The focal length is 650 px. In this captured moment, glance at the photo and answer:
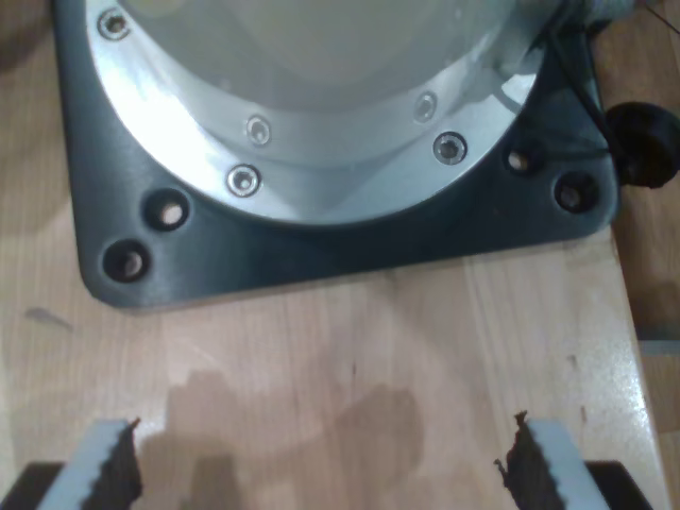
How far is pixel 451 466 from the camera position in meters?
0.174

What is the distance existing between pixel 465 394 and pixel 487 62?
8.7cm

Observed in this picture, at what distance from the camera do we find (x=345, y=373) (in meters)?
0.176

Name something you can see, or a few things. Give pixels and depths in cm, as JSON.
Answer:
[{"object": "pale wooden tabletop", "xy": [351, 362], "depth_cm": 17.6}, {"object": "dark grey base plate", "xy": [319, 245], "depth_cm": 17.4}]

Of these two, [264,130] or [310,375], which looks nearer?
[264,130]

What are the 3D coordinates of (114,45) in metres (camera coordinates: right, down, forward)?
(-0.059, -0.056, 0.169)

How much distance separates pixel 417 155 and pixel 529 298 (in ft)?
0.168

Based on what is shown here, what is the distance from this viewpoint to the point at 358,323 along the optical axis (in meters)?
0.177

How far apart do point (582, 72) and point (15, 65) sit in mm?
158

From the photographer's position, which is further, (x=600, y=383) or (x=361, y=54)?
(x=600, y=383)

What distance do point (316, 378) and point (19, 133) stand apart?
10.7 centimetres

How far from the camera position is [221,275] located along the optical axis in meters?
0.173

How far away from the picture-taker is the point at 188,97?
0.522ft

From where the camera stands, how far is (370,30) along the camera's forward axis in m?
0.112

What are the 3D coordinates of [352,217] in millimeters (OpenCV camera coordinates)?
(3, -11, 165)

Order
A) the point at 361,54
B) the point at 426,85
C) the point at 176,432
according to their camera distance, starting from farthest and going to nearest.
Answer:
the point at 176,432 → the point at 426,85 → the point at 361,54

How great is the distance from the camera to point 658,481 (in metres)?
0.174

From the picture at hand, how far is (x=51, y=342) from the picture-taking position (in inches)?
6.89
